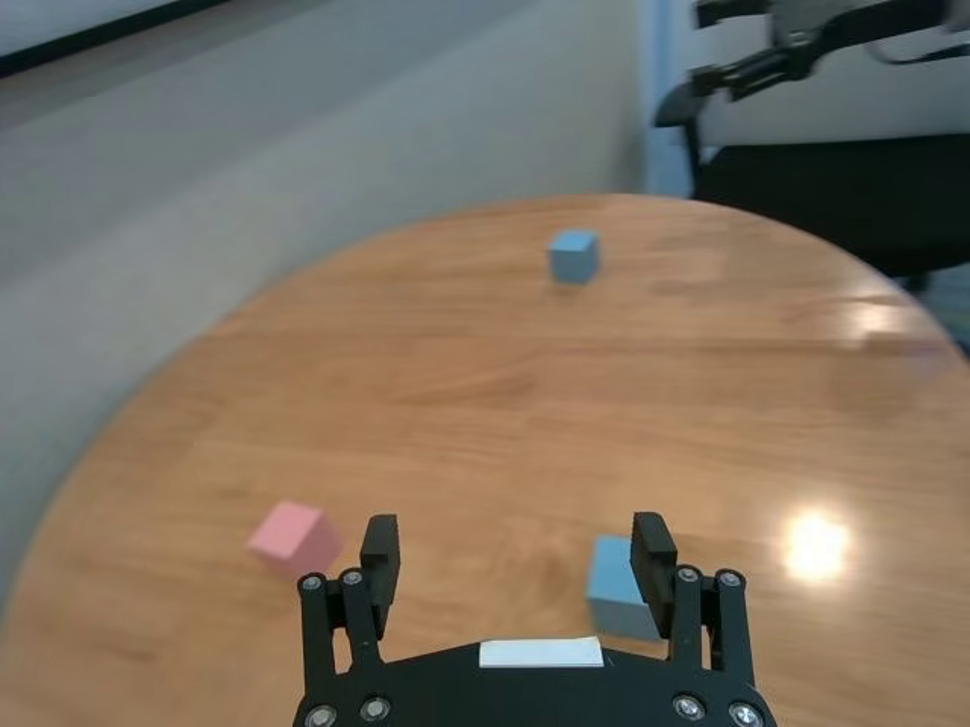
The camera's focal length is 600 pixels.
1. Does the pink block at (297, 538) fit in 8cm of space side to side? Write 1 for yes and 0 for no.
1
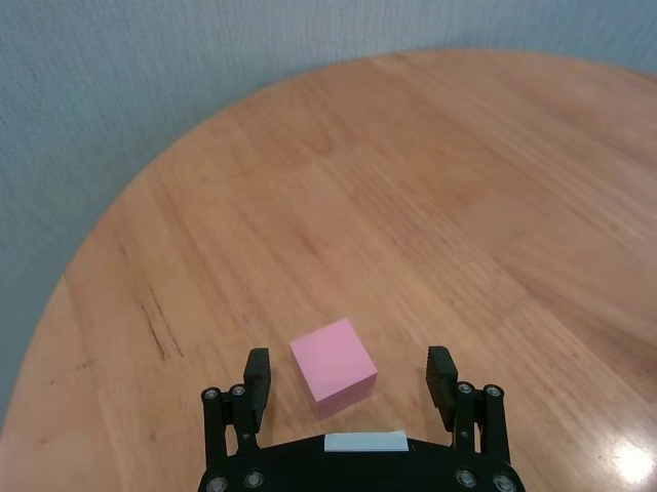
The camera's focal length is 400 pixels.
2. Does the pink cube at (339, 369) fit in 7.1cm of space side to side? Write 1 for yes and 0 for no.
1
